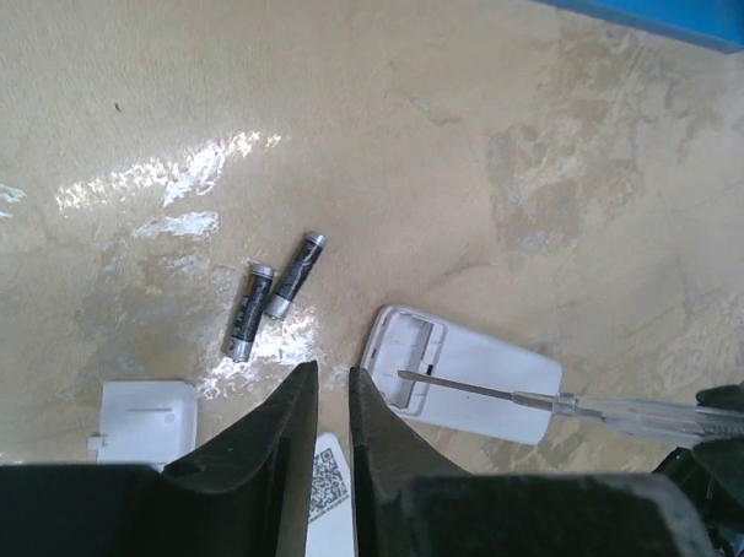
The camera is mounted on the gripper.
What is the fingertip distance to the screwdriver at (674, 423)? Answer in m. Format: JSON -> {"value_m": 0.108}
What is the fingertip distance to the dark battery at (306, 258)? Answer in m. Format: JSON -> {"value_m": 0.081}
What is the fingertip distance to the QR label at (328, 491)? Answer in m. Format: JSON -> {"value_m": 0.093}
